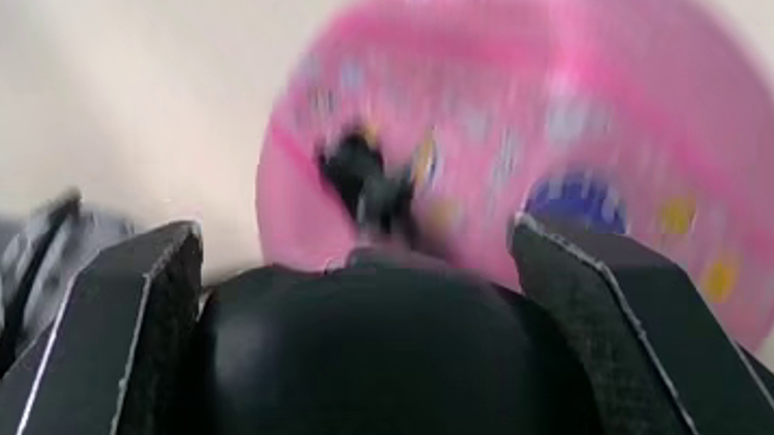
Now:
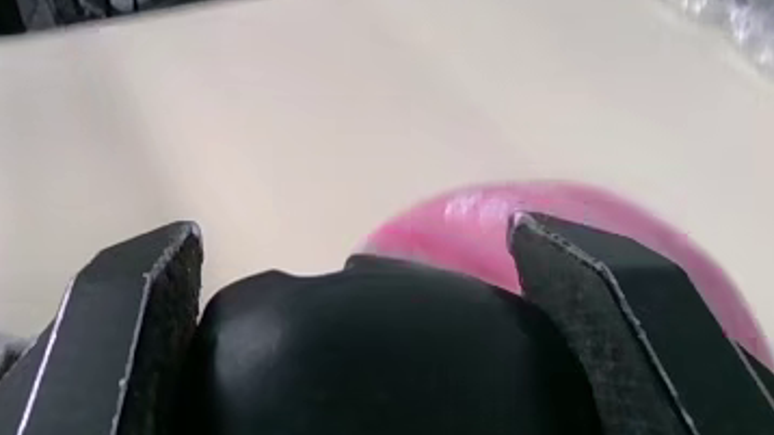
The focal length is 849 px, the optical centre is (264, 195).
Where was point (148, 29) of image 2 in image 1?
out of view
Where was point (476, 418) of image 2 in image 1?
on the gripper
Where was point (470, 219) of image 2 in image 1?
out of view
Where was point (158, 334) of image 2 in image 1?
on the gripper
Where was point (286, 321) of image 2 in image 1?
on the gripper
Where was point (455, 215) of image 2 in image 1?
out of view
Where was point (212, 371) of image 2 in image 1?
on the gripper
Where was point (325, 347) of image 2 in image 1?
on the gripper
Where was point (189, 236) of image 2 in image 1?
on the gripper
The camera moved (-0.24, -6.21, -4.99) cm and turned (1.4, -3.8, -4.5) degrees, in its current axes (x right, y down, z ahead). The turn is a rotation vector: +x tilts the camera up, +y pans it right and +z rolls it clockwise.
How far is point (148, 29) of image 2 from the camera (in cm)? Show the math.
Same point in image 1: out of view, so can't triangulate
Estimated depth ≈ 79.6 cm
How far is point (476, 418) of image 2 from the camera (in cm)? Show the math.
Same point in image 1: it moves with the camera, so can't triangulate
Estimated depth ≈ 7.2 cm
